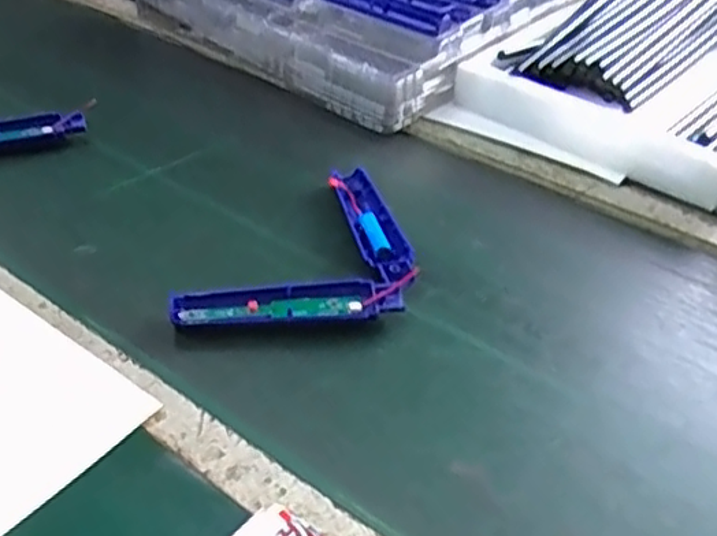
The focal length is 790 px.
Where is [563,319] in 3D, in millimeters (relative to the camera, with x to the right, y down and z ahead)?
(155, 40, 622)

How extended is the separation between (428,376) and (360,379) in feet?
0.160

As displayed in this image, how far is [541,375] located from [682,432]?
96 millimetres

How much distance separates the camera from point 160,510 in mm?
449

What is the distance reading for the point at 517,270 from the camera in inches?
26.36

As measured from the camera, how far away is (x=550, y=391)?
0.564 m

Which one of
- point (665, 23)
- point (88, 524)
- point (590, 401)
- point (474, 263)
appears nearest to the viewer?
point (88, 524)

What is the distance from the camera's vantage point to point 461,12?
34.89 inches

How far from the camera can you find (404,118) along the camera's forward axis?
0.840 meters

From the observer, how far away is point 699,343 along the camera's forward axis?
618 millimetres

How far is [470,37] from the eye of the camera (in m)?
0.892

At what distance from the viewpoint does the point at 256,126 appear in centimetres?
87.7

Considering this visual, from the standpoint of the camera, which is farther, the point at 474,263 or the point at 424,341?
the point at 474,263

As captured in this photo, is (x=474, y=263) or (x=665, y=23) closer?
(x=474, y=263)

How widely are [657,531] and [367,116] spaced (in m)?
0.512

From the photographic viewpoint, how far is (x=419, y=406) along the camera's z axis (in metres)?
0.547

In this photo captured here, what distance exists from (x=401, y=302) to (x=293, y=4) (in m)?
0.492

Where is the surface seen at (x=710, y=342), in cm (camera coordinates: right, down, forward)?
(26.3, 5.7, 61.9)

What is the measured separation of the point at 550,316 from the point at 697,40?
0.503 meters

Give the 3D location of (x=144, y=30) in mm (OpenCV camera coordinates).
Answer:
(-284, -315, 1047)

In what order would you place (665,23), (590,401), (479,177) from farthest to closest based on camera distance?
(665,23) → (479,177) → (590,401)

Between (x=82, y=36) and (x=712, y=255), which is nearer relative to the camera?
(x=712, y=255)

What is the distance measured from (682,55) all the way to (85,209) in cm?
67.1
